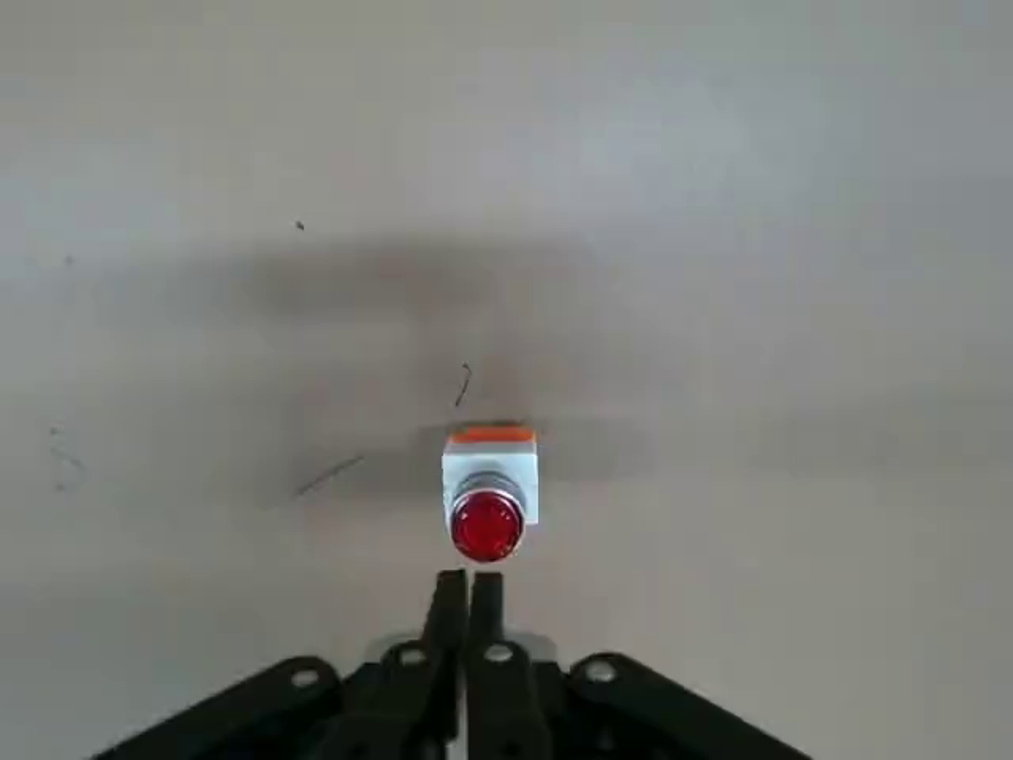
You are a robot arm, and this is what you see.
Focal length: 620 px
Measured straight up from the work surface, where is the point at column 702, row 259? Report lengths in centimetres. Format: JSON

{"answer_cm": 0.0}

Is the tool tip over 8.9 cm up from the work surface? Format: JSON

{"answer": true}

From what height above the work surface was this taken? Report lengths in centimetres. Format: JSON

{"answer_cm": 26.8}

